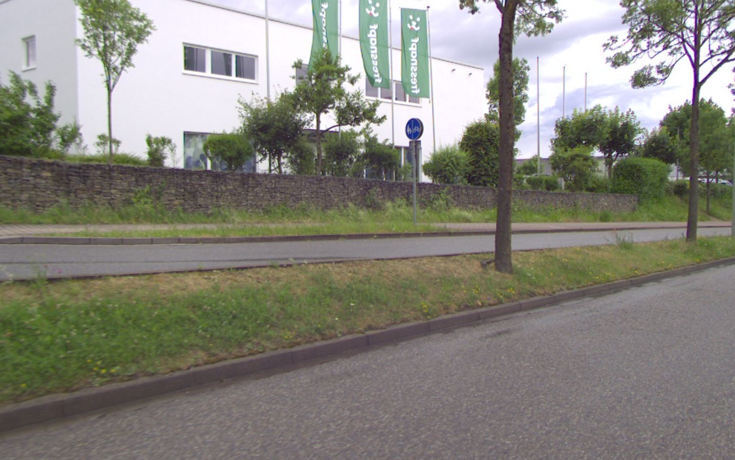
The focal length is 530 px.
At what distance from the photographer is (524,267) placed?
9.09 meters

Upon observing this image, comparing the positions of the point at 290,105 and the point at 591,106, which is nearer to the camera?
the point at 290,105

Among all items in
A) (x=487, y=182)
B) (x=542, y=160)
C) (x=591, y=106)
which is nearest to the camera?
(x=487, y=182)

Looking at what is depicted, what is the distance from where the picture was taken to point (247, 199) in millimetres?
16167

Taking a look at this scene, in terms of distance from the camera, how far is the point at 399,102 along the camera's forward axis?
3286 centimetres

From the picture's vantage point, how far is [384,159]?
70.5 feet

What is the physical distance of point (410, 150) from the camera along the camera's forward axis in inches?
1355

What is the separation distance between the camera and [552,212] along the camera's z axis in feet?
83.4

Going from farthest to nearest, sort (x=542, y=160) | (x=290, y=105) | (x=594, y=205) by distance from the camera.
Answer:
(x=542, y=160), (x=594, y=205), (x=290, y=105)

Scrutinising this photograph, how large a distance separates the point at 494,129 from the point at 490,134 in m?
0.44

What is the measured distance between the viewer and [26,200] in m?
12.3

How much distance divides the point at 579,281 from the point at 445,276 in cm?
305

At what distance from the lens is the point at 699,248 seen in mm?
14580

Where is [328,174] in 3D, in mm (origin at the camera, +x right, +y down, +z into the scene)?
(-1495, -2051, 20078)

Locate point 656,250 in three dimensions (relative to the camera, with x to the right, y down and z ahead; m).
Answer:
(7.21, 0.47, 13.57)

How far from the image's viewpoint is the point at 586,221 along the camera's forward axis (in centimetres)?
2467

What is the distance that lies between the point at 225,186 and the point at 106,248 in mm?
7645

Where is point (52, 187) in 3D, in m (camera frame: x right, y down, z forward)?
(-7.69, -1.00, 12.63)

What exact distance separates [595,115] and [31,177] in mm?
30063

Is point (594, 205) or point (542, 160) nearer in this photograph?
point (594, 205)

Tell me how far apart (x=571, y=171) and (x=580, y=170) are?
4.59ft

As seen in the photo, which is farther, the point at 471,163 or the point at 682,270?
the point at 471,163

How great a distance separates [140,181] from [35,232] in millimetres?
5269
